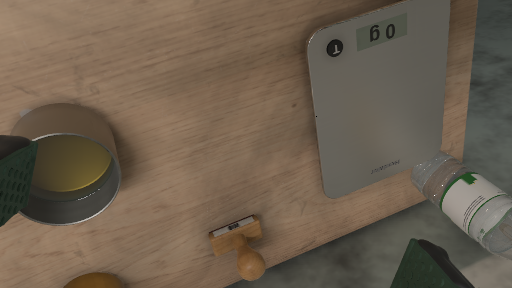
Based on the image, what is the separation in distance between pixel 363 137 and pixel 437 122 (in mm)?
105

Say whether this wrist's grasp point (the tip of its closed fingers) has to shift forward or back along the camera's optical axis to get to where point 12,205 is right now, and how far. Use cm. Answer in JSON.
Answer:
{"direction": "back", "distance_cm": 2.0}

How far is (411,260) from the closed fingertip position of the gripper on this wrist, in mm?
70

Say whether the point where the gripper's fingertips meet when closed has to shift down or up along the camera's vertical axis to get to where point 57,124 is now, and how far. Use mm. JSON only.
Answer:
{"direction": "up", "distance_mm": 44}

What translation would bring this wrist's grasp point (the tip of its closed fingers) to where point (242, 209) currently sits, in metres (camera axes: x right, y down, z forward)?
(-0.005, 0.049, 0.370)

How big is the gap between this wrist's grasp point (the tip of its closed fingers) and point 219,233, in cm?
36.8

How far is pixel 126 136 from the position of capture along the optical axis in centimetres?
43.9

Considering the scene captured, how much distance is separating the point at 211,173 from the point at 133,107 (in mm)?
116

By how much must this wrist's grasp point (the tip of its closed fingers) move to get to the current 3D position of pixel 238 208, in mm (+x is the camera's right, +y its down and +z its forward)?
(-10, 47, 367)

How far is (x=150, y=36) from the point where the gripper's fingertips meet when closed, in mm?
277

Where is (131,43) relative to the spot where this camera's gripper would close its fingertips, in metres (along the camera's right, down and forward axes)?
(-0.098, -0.116, 0.231)

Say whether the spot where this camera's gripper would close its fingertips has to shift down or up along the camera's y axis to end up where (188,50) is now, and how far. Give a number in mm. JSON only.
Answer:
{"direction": "up", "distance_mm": 115}

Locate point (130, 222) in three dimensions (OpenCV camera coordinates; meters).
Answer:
(-0.135, 0.084, 0.489)

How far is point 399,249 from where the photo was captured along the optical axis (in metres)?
0.596

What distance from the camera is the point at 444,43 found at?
1.648 ft

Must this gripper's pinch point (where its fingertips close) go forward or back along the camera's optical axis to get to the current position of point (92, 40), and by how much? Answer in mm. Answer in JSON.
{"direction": "forward", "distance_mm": 218}

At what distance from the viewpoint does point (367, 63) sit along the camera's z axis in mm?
478

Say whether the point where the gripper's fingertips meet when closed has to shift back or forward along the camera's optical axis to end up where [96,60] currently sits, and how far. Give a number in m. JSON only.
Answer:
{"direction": "forward", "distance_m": 0.227}

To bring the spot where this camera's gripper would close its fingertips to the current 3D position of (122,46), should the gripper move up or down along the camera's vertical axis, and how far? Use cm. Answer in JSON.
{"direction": "up", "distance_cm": 11.3}

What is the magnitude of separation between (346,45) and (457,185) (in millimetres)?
229
